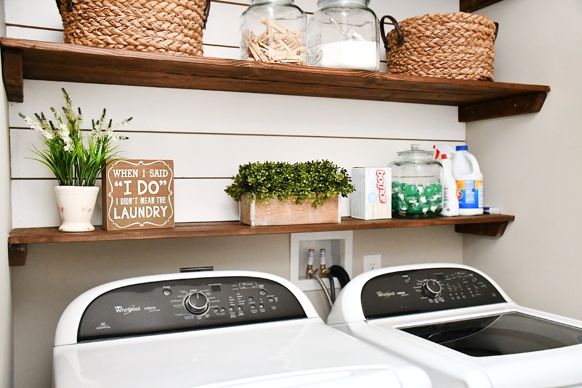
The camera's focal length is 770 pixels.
Need to know the nearer one: the glass jar with green laundry pod at pixel (416,184) or the white flower arrangement.
the white flower arrangement
Which object, the point at (288,302) or the spray bottle at pixel (448,189), has more distance to the camera?
the spray bottle at pixel (448,189)
Range to the woven wicker basket at pixel (442,45), in feet?
8.6 feet
More than 10 feet between the camera and the wooden planter box at pixel (289,213)? True or false?
false
What distance separates the white detergent bottle at pixel (468,182) from the camera, in feet?
9.2 feet
Please report the distance between the lens and the point at (435,178). Use feet.
9.2 feet
Estimate, in the real 3D scene, the distance from the glass jar with green laundry pod at pixel (416,184) to the white detergent bottle at pixel (468,182). Use feet.
0.6 feet
Give me the depth of the point at (258,289). Use feet.
7.8 feet
